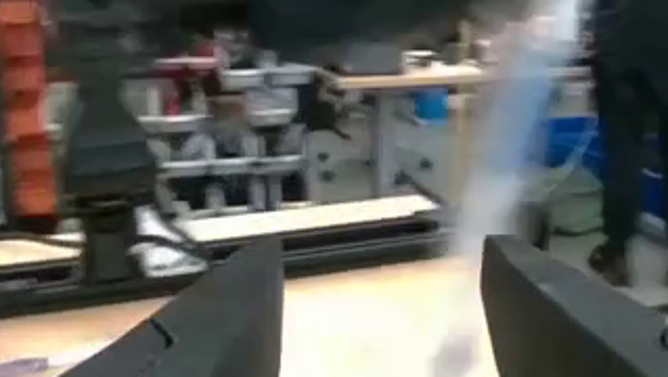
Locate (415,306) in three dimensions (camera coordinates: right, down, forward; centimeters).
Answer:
(7.1, 10.3, 60.0)

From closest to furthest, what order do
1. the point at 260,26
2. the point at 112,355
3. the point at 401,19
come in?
the point at 112,355 → the point at 401,19 → the point at 260,26

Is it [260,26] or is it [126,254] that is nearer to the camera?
[260,26]

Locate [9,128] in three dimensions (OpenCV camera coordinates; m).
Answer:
(-1.198, -0.220, 2.438)

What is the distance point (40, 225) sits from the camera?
8.222ft

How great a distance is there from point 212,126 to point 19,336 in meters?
1.76

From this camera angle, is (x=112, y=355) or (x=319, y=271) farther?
(x=319, y=271)

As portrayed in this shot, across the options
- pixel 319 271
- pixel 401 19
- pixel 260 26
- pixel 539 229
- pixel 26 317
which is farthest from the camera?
pixel 539 229

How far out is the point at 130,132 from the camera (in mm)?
569

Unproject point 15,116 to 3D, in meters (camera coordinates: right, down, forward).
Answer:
(-1.169, -0.265, 2.424)

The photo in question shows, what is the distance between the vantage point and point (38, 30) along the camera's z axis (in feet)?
7.72

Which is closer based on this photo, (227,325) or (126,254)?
(227,325)

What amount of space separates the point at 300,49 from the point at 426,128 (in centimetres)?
395.9

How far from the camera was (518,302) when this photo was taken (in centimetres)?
9.2

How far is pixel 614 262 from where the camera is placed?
2.49 m

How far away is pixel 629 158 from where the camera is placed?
2.30m

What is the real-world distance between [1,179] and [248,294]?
269.9cm

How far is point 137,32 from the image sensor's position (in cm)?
18.9

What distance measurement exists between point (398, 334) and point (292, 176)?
1865 millimetres

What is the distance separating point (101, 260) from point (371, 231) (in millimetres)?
277

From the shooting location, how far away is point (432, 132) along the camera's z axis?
4079 millimetres

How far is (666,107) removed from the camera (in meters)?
2.16

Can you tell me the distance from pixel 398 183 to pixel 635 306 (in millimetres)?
3380
